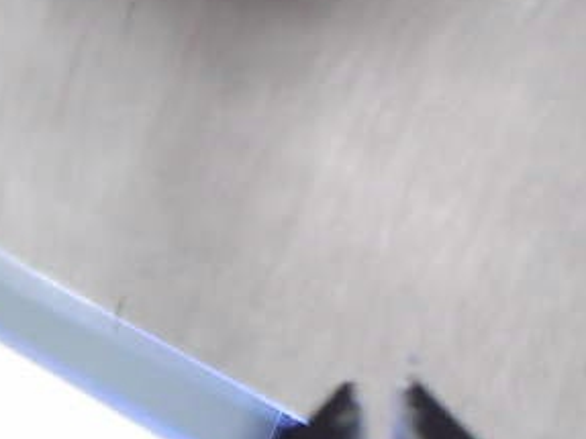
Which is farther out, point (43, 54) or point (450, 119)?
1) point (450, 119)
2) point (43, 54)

2)

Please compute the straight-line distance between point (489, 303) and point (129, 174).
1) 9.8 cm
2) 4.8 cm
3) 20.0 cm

3)

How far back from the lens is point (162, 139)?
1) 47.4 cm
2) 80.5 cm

1)

